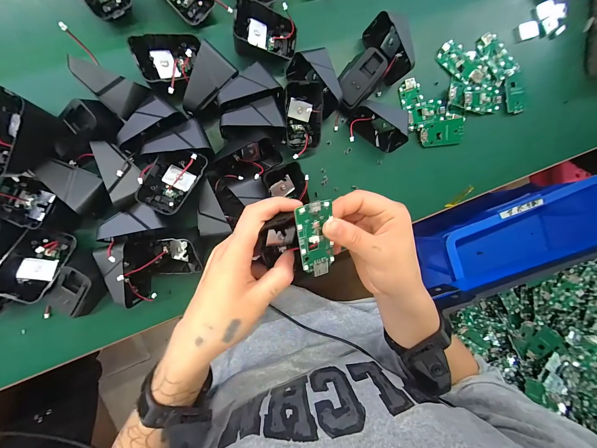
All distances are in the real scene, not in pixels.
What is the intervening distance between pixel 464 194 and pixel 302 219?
11.05 inches

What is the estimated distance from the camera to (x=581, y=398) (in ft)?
1.63

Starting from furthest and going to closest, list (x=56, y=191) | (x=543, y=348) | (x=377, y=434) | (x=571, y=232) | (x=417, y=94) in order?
(x=571, y=232) → (x=543, y=348) → (x=417, y=94) → (x=56, y=191) → (x=377, y=434)

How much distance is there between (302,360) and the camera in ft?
1.07

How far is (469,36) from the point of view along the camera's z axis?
0.35 meters

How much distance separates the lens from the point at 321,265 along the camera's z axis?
220 mm

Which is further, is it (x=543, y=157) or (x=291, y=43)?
(x=543, y=157)

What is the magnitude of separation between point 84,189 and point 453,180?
43.6 centimetres

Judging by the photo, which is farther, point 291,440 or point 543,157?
point 543,157

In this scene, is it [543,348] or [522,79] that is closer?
[522,79]

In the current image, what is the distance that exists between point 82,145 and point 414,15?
1.358 feet

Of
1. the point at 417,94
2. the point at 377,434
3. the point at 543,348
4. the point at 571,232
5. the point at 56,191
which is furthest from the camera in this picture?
the point at 571,232

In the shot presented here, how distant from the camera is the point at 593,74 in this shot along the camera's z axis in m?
0.38

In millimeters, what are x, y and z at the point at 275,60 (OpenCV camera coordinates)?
(-27, -190, 304)

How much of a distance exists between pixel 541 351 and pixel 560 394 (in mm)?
86

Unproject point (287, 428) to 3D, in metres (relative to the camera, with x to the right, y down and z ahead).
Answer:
(-0.010, 0.175, 0.224)

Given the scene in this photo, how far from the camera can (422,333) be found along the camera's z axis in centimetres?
26.9

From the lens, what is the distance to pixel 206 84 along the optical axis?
25.8cm

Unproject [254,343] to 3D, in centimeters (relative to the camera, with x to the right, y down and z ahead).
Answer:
(-6.2, 16.8, 36.6)

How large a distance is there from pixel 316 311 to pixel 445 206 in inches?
9.23

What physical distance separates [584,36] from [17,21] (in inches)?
28.35

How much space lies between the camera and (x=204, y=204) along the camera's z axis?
26.9cm

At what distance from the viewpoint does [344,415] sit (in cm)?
22.8
